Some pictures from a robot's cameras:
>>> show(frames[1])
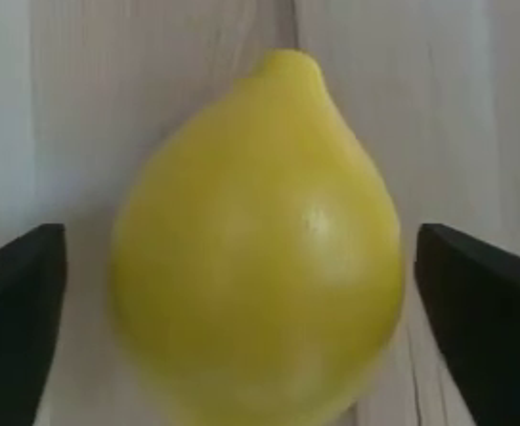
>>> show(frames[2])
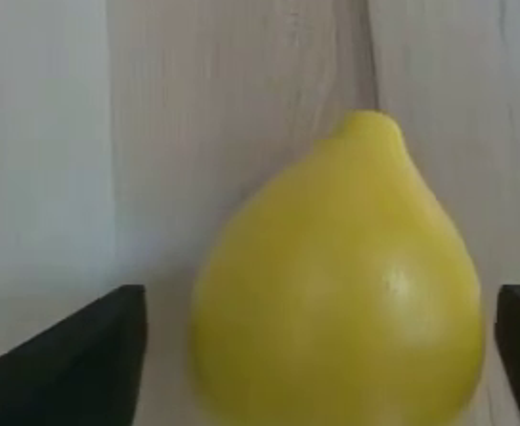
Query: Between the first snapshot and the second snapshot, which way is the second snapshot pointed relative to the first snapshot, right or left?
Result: Left.
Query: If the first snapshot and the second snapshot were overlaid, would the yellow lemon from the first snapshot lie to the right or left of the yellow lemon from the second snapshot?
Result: Left.
